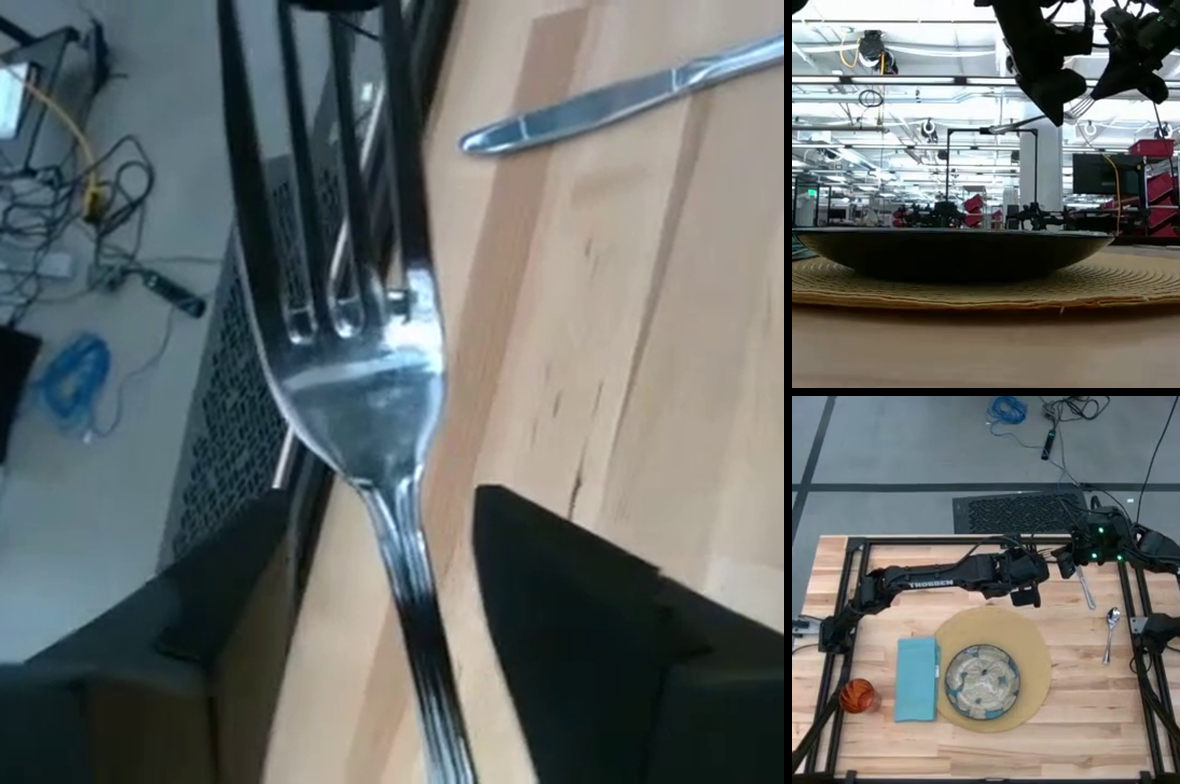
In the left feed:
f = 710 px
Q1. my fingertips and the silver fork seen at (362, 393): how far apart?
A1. 0.8 in

